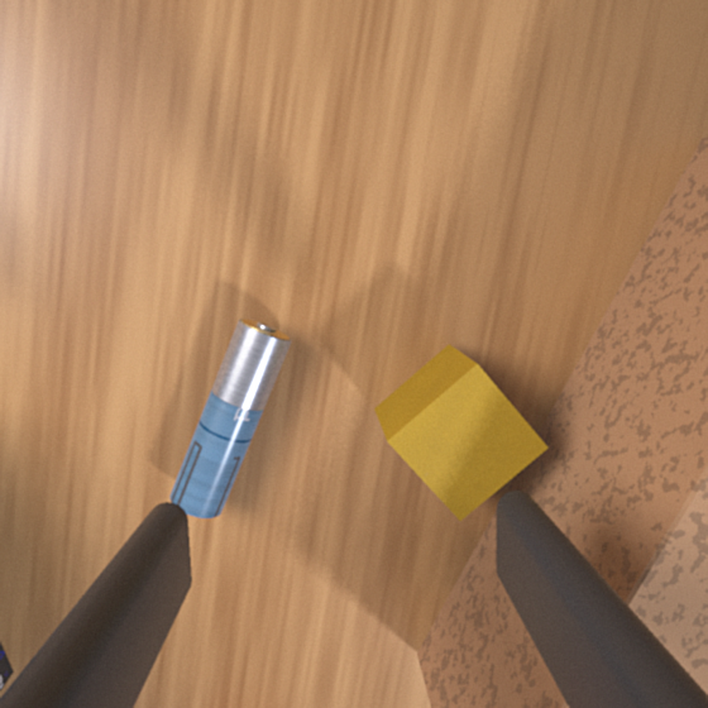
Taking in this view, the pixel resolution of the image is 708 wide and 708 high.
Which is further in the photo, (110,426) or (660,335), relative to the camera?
(110,426)

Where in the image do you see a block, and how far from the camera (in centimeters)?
[458,431], 17.3 centimeters

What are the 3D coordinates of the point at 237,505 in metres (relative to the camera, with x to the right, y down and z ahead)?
(-0.042, 0.054, 0.209)

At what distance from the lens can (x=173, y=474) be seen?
0.205m

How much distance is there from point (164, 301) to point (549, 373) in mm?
136

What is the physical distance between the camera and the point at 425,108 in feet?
0.620

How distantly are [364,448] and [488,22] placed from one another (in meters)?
0.147

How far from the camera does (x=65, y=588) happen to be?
0.210m

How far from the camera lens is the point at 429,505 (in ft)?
0.705

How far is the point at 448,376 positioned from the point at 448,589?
9.4 cm

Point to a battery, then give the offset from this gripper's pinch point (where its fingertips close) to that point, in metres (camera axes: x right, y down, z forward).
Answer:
(229, 417), offset (-0.037, -0.023, 0.051)

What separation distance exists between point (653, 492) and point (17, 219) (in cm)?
20.2

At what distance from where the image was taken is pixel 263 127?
18.6cm

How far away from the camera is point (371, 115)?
0.188m

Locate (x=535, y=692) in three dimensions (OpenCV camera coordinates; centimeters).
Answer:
(4.8, 9.0, 15.5)

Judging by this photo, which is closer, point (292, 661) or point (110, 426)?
point (110, 426)

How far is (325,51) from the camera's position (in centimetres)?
18.3

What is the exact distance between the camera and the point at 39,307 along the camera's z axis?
7.52 inches

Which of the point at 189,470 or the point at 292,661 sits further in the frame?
the point at 292,661
